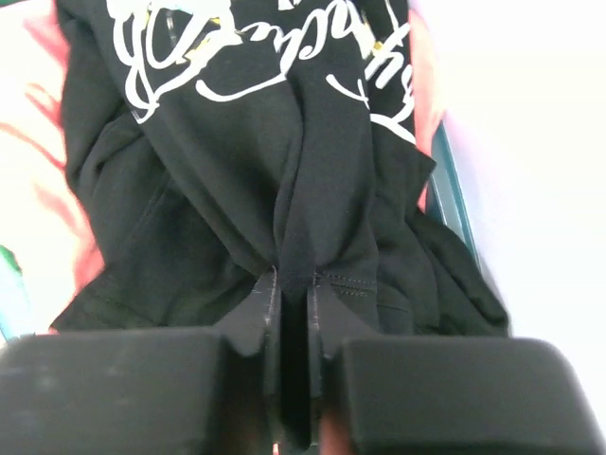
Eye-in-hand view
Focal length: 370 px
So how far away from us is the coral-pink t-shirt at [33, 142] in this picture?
15.1 cm

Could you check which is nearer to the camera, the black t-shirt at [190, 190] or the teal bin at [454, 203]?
the black t-shirt

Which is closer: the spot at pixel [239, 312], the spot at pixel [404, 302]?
the spot at pixel [239, 312]

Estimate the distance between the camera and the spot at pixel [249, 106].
13.7 cm

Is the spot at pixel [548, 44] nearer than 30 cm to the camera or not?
yes

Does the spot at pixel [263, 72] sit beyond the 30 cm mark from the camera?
no

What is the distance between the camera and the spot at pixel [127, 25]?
14.7 cm

